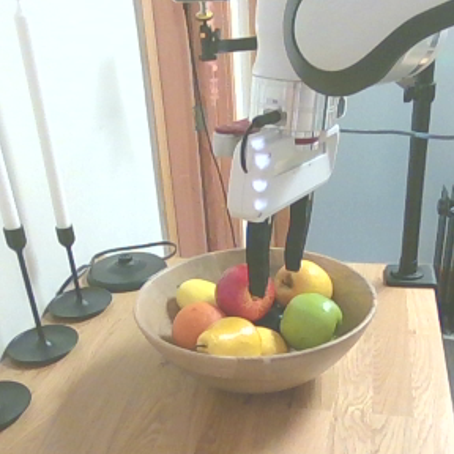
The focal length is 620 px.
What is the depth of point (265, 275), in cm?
66.4
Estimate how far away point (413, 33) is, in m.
0.45
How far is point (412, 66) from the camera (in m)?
0.53
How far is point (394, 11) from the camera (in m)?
0.44
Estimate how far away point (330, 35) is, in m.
0.46
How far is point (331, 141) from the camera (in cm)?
70.6
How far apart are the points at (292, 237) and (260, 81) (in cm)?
19.5
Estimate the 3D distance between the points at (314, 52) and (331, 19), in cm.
2.6
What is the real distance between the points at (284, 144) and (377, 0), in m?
0.17
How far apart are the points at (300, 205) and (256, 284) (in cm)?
11.2
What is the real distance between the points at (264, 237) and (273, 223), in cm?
1.8
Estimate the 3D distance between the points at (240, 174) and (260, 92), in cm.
8.9
